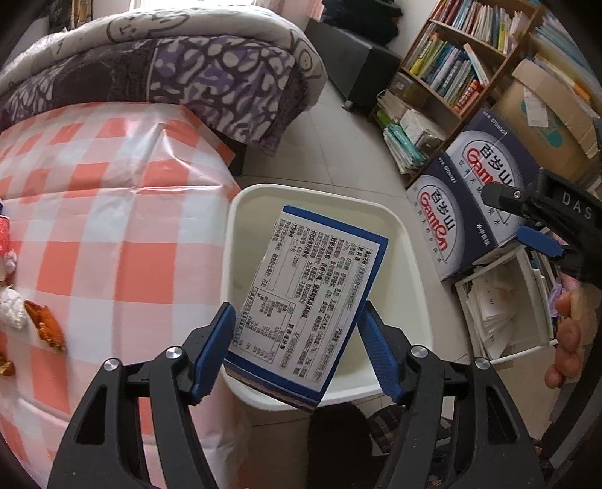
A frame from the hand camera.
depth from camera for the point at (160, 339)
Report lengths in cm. Roughly 15.0 cm from the viewpoint.
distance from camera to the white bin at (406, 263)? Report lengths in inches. Estimated at 10.7 in.
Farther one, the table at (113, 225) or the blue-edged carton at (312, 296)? I think the table.
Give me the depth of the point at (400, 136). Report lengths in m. It's 0.750 m away.
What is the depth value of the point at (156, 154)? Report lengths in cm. It's 23.1 cm away.
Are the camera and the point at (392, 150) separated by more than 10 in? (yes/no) Yes.
